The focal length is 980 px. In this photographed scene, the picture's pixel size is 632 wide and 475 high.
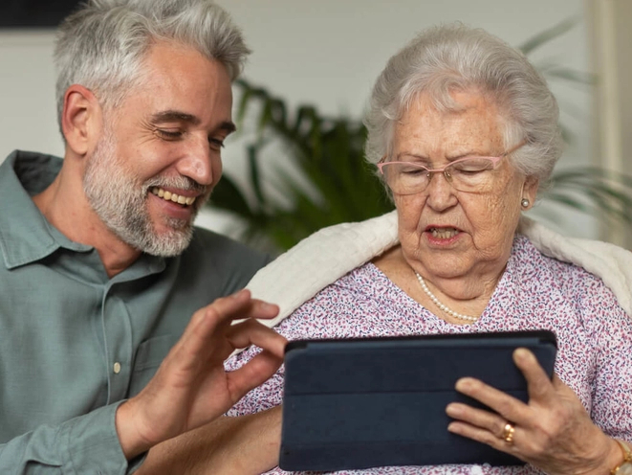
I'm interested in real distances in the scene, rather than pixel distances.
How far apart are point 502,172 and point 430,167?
0.37ft

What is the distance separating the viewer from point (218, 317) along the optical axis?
1.15m

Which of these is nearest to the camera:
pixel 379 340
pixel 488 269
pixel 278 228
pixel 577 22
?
pixel 379 340

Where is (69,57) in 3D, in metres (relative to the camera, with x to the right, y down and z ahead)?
(-0.45, -0.33, 1.77)

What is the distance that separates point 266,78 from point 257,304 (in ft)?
7.18

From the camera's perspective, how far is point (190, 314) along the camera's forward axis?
1.84 m

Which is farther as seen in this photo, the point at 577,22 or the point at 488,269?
the point at 577,22

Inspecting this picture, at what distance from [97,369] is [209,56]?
0.58 metres

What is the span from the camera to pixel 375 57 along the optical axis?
333 centimetres

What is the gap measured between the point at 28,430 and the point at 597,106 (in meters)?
2.37

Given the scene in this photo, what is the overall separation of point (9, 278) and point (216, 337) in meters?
0.52

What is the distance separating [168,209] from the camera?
67.3 inches

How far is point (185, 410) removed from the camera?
1.25 meters

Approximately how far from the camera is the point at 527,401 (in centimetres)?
120

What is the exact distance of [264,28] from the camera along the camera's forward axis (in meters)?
3.31

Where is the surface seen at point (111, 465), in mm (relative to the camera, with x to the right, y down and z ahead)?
(-268, 299, 1263)

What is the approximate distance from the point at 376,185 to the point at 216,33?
861 mm

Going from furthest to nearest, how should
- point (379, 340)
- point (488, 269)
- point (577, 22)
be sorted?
point (577, 22) → point (488, 269) → point (379, 340)

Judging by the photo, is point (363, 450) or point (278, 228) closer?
point (363, 450)

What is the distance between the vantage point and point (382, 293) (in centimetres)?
161

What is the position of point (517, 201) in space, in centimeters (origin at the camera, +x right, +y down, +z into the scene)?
(32, -6, 159)

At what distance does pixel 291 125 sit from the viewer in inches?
114
